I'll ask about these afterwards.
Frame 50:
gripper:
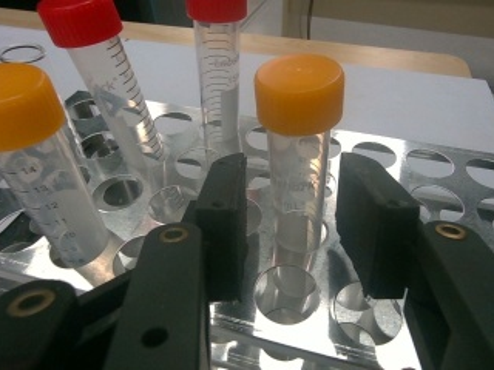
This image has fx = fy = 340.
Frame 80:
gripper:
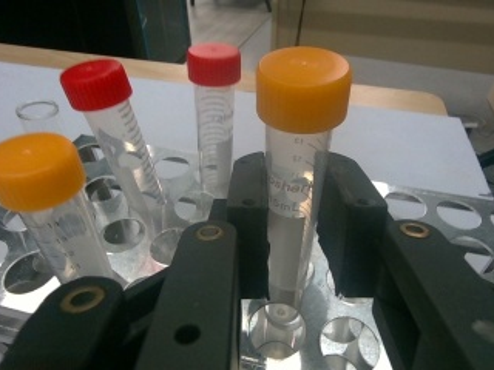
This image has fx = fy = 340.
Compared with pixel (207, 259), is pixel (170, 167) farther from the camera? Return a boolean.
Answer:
True
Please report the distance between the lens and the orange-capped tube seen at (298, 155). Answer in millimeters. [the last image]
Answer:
75 mm
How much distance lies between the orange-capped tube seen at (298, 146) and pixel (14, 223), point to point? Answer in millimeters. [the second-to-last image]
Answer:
110 mm
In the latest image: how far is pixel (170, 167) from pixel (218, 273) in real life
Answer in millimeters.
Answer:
129 mm
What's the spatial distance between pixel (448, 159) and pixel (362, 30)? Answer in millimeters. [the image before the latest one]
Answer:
2224 mm
